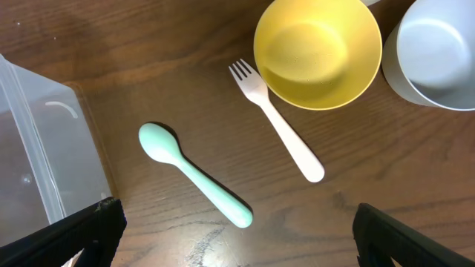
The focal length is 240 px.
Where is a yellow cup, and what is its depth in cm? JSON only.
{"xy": [319, 45], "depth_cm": 26.7}
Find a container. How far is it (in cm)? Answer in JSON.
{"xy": [53, 181], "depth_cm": 17.6}
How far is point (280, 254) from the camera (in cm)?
26.3
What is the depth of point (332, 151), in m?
0.265
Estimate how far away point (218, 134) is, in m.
0.267
